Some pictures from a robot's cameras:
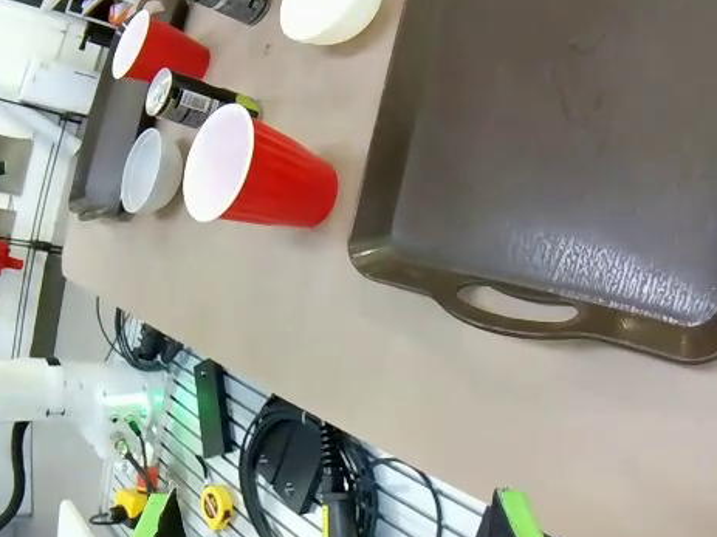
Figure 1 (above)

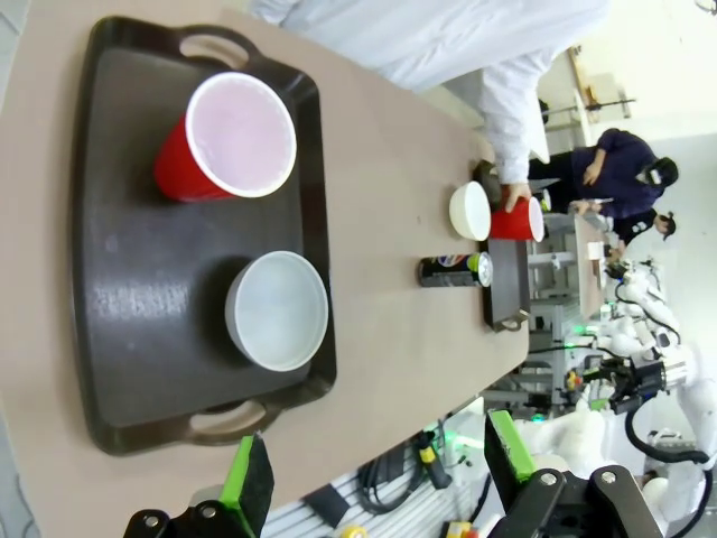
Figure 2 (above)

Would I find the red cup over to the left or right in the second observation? Right.
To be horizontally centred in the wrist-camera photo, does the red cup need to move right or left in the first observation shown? Right.
